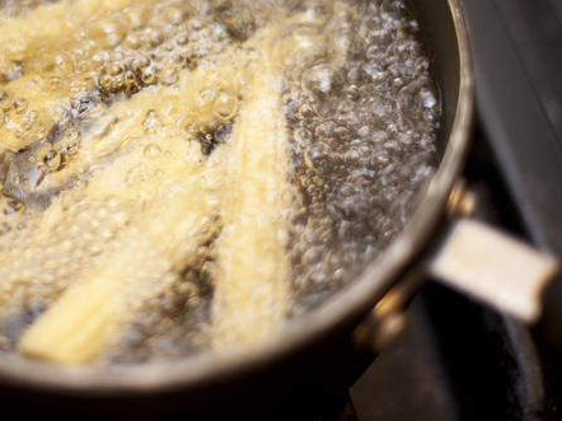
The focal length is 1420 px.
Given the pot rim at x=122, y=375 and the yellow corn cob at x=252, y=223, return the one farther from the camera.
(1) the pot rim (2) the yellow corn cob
(2) the yellow corn cob
